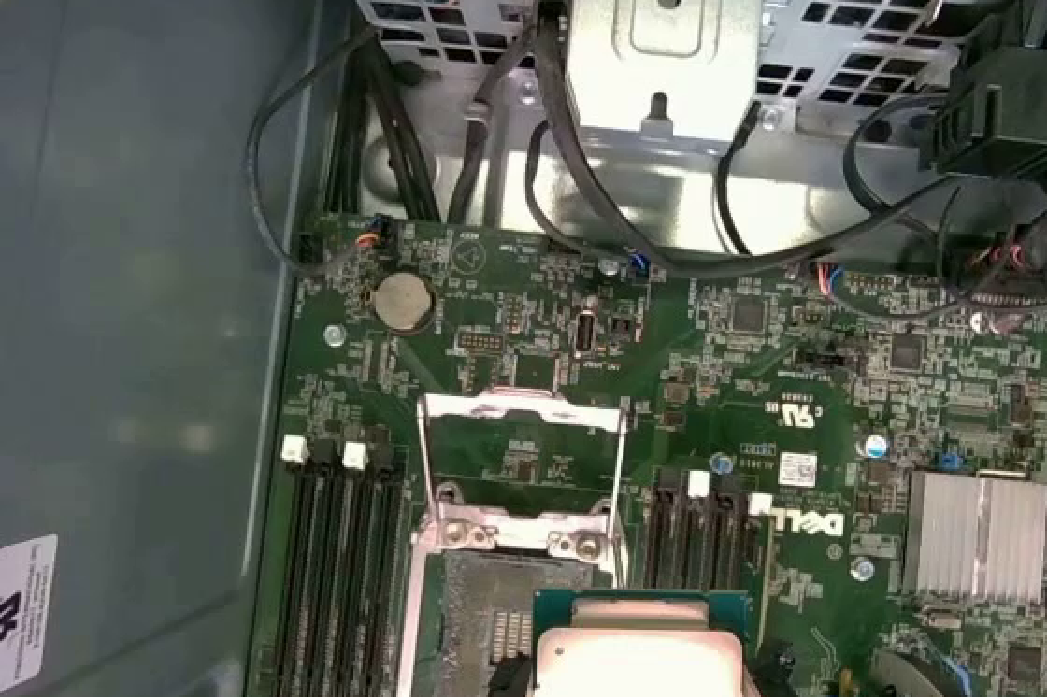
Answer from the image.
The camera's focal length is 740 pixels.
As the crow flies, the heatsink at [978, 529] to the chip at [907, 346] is 68 mm.
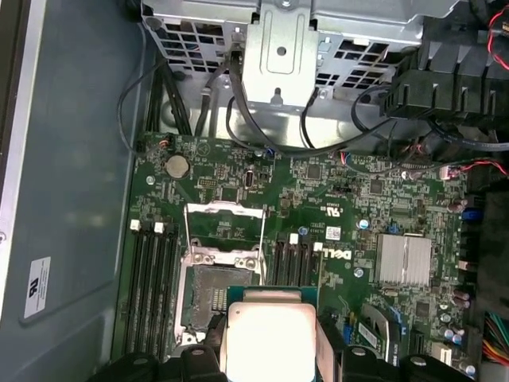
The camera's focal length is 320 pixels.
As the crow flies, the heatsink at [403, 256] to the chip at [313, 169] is 110 mm.
